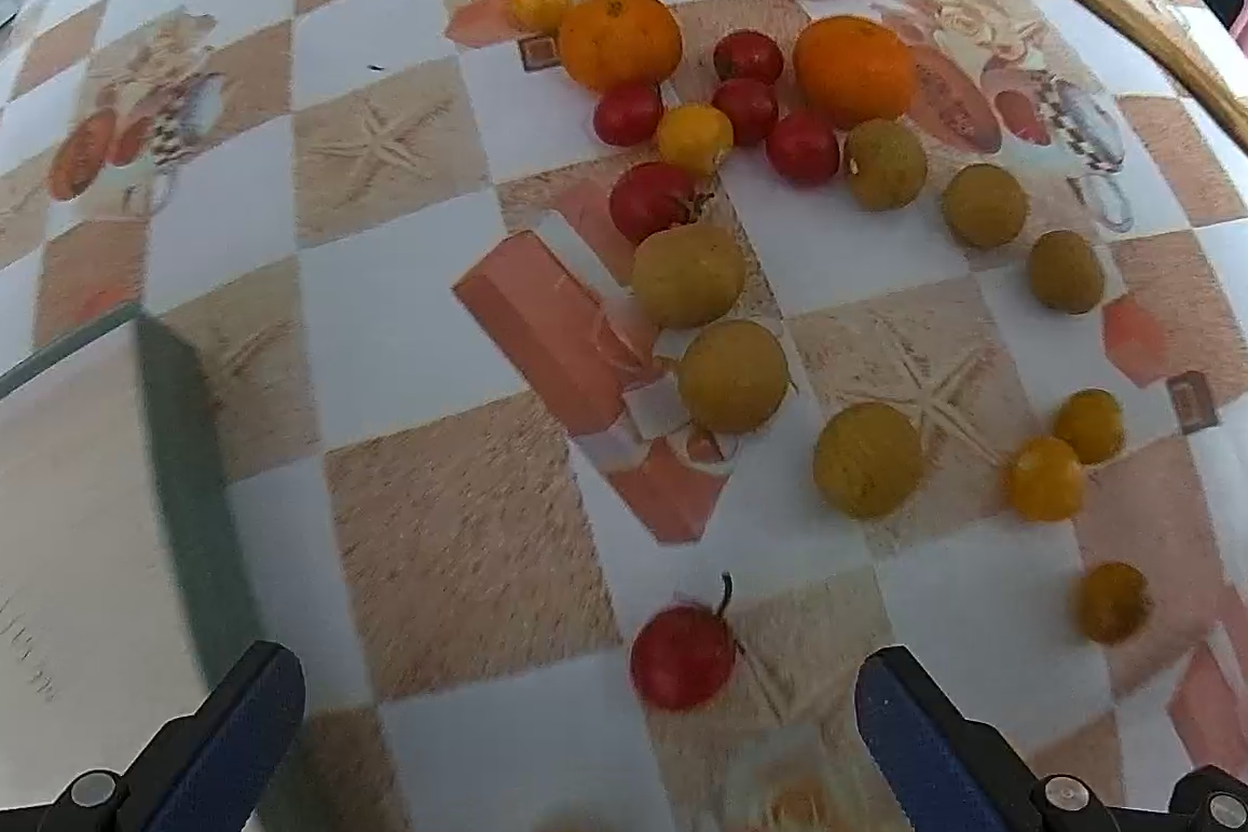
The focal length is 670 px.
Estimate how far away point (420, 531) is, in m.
0.161
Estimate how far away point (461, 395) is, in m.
0.169
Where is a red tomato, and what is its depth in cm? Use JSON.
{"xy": [799, 145], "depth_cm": 16.1}
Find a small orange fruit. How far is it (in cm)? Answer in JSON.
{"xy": [1045, 476], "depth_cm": 13.5}
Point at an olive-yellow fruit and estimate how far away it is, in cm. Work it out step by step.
Position in the image: (734, 374)
Edge pixels: (697, 422), (770, 331)
Size in pixels = sqrt((770 - 697)**2 + (422 - 331)**2) = 117 px
Real size ~ 2.7 cm
Depth = focal length * real size / size in pixels = 670 * 2.7 / 117 = 15.5 cm
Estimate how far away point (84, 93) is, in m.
0.226
